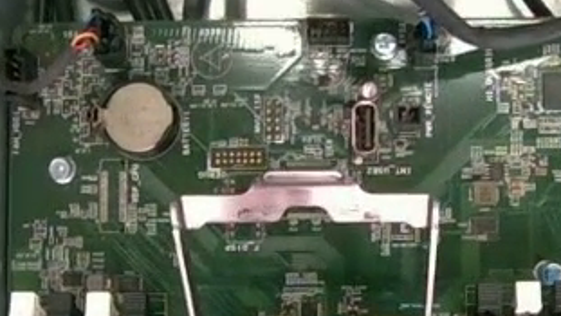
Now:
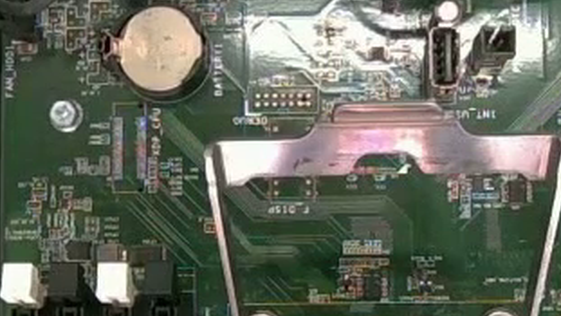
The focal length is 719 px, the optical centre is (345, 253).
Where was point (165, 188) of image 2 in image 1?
[142, 229]
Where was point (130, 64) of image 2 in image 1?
[114, 129]
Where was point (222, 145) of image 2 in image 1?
[183, 198]
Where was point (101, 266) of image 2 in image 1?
[89, 295]
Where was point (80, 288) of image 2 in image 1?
[72, 311]
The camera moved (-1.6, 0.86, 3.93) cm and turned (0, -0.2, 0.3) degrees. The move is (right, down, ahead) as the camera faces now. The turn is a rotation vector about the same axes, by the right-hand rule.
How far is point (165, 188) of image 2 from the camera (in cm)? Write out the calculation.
Match in image 1: (142, 229)
Lens distortion: small
With the camera's turn undone = (142, 229) rotated by (0, 0.2, -0.3) degrees = (145, 230)
Disparity in y = 230 − 188 = 42 px
Pixels from centre = 230 − 253 = -23 px
Depth = (focal length × move down − pixels from centre × move ahead) / disparity = (719 × 0.86 − (-23) × 3.93) / 42 = (618.34 − (-90.39)) / 42 = 708.73 / 42 = 16.9 cm
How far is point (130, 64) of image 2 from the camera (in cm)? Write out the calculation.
Match in image 1: (114, 129)
Lens distortion: small
With the camera's turn undone = (114, 129) rotated by (0, 0.2, -0.3) degrees = (116, 130)
Disparity in y = 130 − 64 = 66 px
Pixels from centre = 130 − 253 = -123 px
Depth = (focal length × move down − pixels from centre × move ahead) / disparity = (719 × 0.86 − (-123) × 3.93) / 66 = (618.34 − (-483.39)) / 66 = 1101.73 / 66 = 16.7 cm
